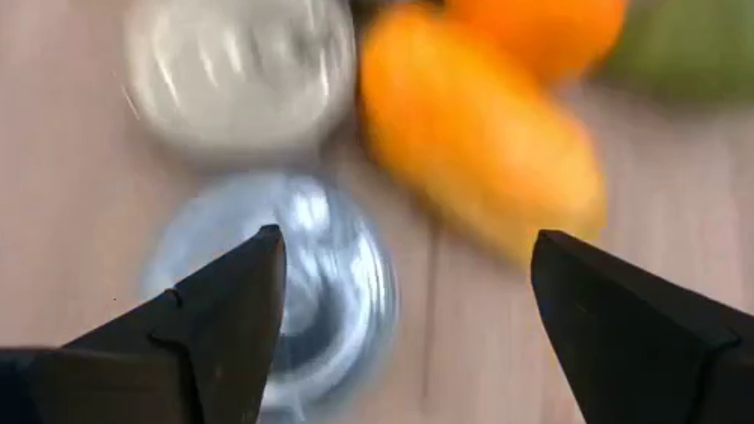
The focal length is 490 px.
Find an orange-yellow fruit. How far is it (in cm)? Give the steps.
Location: (472, 138)
Endpoints: (364, 49), (599, 229)
Apparent size = √((599 - 364)² + (229 - 49)²) = 296 px
Actual size ≈ 10.6 cm
Distance = focal length × actual size / apparent size = 490 × 10.6 / 296 = 17.5 cm
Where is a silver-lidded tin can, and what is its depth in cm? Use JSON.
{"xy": [338, 322], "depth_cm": 16.0}
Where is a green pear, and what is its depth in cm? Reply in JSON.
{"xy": [730, 39], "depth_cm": 19.1}
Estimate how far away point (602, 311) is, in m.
0.08
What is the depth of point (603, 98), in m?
0.24
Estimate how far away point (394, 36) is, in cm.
17.5
